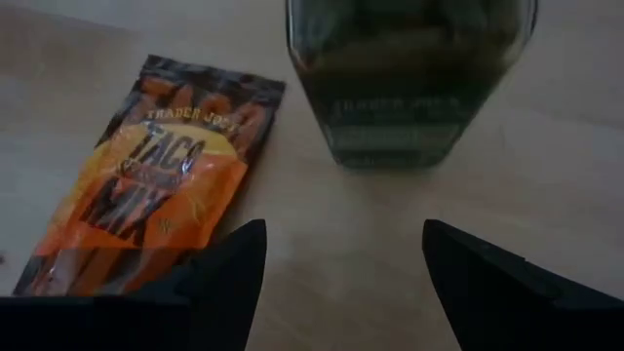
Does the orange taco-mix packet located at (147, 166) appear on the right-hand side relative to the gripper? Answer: No.
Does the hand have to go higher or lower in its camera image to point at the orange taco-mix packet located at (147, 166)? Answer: Up from the camera's view.
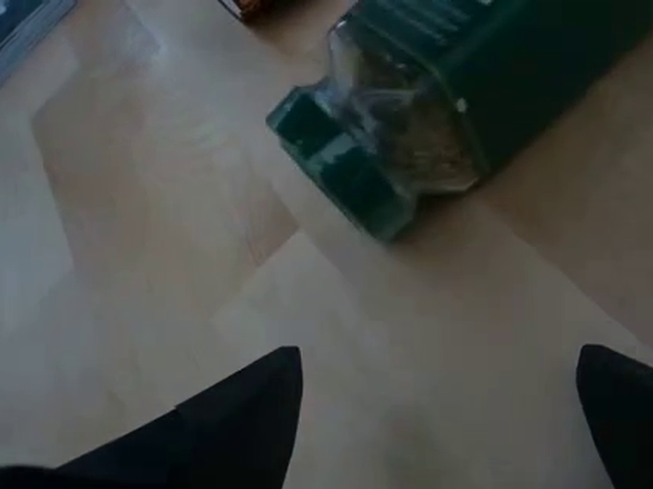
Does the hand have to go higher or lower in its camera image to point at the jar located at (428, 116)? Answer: Up from the camera's view.
